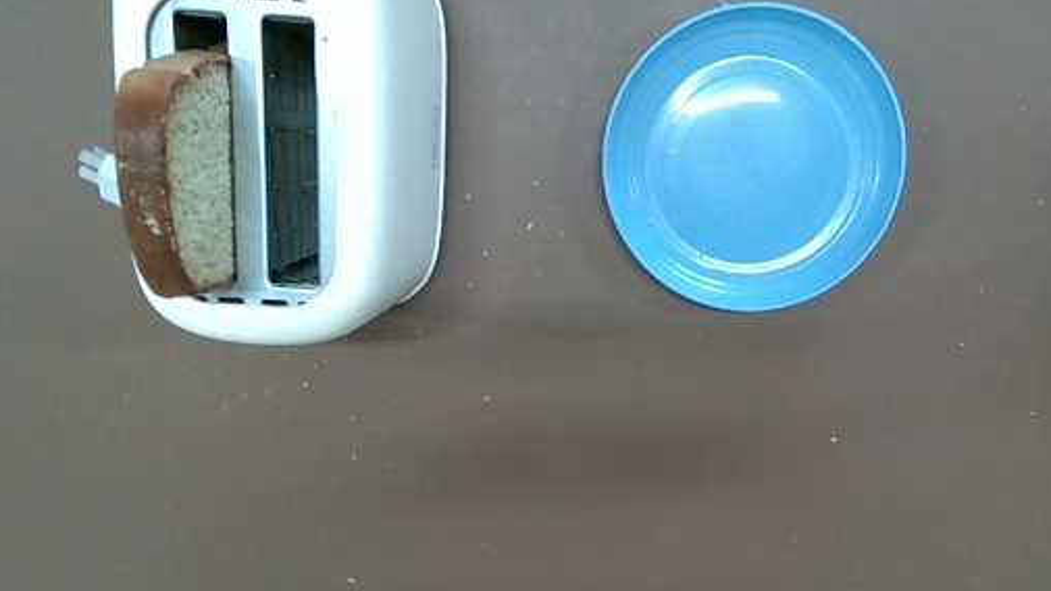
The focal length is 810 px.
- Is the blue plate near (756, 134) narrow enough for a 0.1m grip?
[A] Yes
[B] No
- [B]
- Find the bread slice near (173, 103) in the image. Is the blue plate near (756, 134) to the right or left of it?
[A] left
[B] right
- [B]
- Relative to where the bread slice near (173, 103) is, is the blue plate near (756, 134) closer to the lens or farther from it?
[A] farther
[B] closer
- [A]
